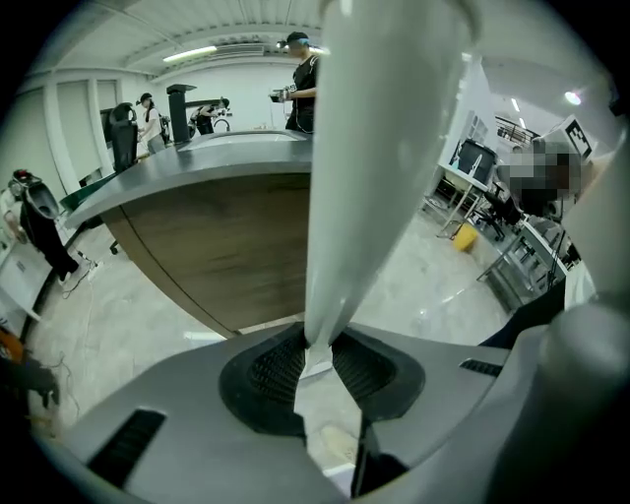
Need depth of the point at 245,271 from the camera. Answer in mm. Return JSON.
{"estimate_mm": 282}
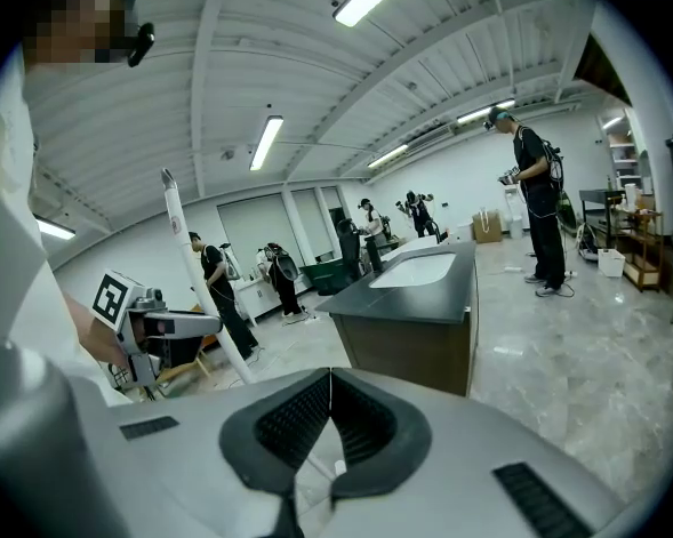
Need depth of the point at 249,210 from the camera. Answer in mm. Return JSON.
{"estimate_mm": 3400}
